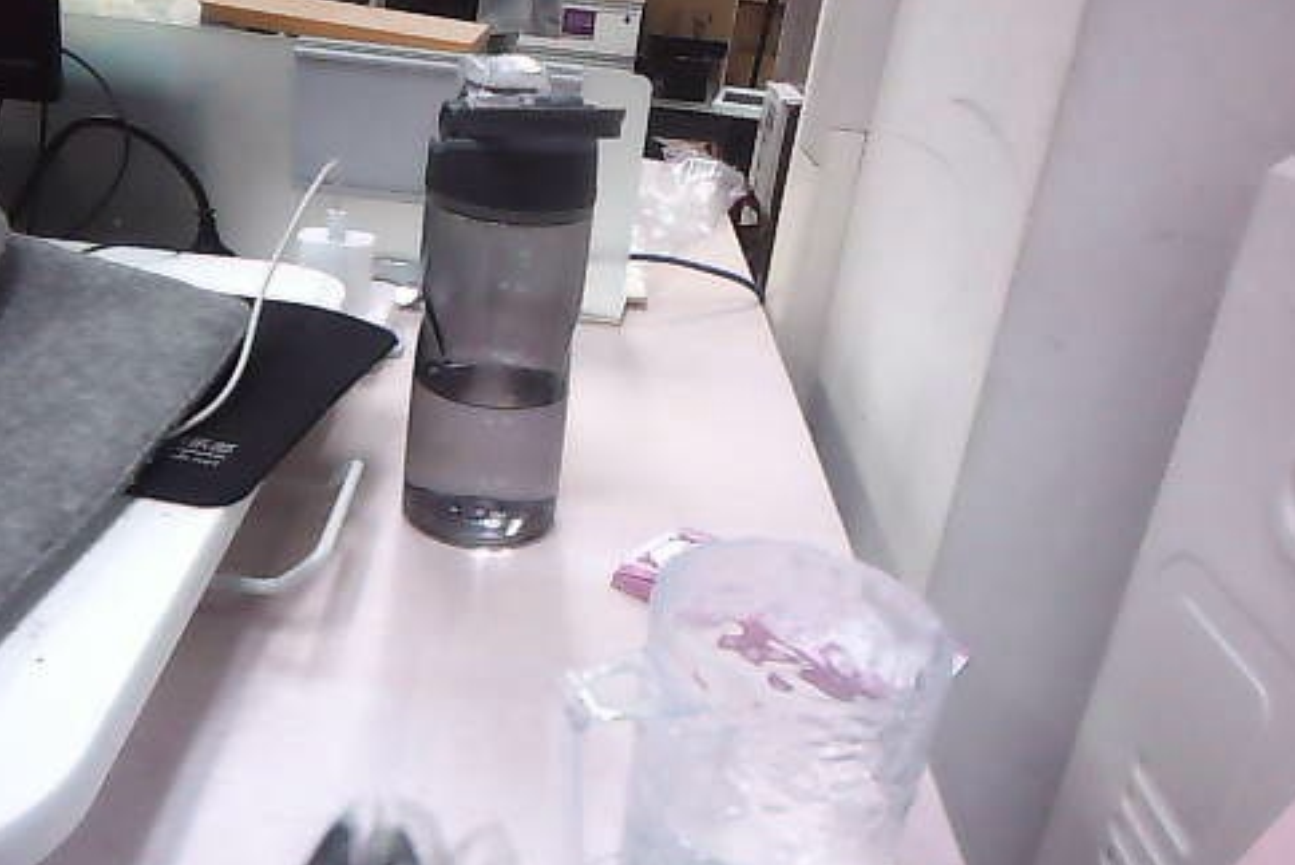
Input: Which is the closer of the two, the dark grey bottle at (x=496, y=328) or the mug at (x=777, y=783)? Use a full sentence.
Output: Of the dark grey bottle at (x=496, y=328) and the mug at (x=777, y=783), nearest the camera position is the mug.
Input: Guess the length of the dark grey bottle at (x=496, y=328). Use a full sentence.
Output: Lengthwise, the dark grey bottle at (x=496, y=328) comes in at around 7 inches.
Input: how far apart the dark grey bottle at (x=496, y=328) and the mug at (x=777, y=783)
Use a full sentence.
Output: A straight line from the dark grey bottle at (x=496, y=328) to the mug at (x=777, y=783) would be 9 inches long.
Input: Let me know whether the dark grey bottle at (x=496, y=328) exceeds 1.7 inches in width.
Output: yes
